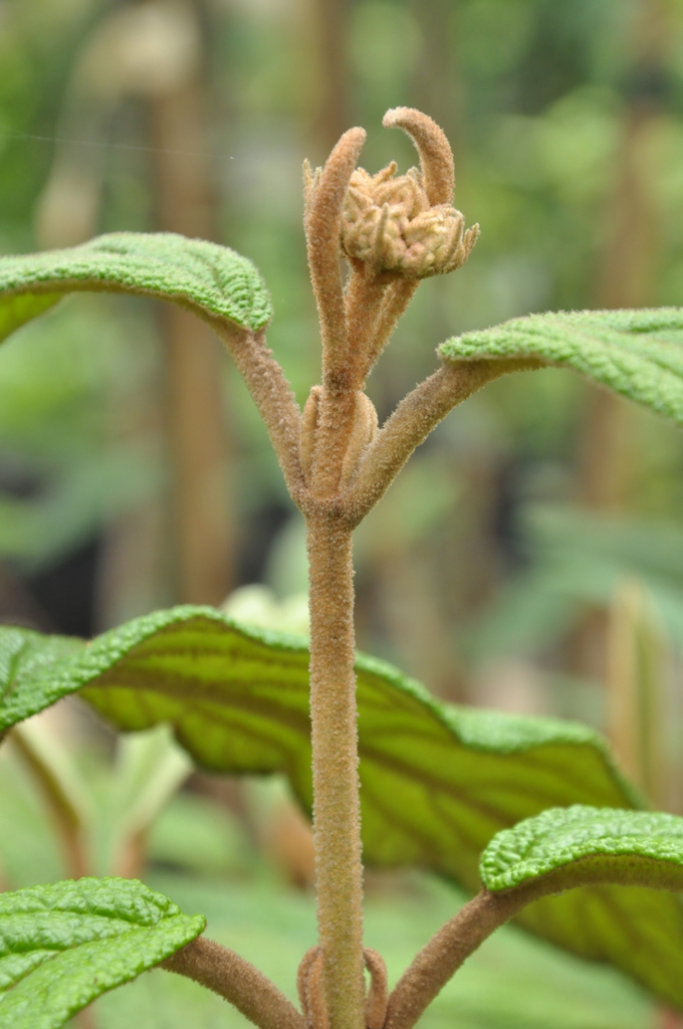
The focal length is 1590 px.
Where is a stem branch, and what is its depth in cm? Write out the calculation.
Pixel: (418, 425)
Edges: (344, 499), (522, 359)
Size in pixels = √((522 − 344)² + (499 − 359)²) = 226 px
Physical size ≈ 2.3 cm
Depth = focal length × physical size ÷ size in pixels = 1590 × 2.3 ÷ 226 = 16.2 cm
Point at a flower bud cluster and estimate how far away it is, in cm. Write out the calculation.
Pixel: (402, 226)
Edges: (346, 198), (467, 257)
Size in pixels = √((467 − 346)² + (257 − 198)²) = 135 px
Physical size ≈ 1.3 cm
Depth = focal length × physical size ÷ size in pixels = 1590 × 1.3 ÷ 135 = 15.3 cm
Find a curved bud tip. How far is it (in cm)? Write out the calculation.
Pixel: (427, 151)
Edges: (403, 108), (452, 202)
Size in pixels = √((452 − 403)² + (202 − 108)²) = 106 px
Physical size ≈ 1.1 cm
Depth = focal length × physical size ÷ size in pixels = 1590 × 1.1 ÷ 106 = 16.5 cm
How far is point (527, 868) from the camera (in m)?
0.164
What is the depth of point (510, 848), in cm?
17.3
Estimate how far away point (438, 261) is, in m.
0.155
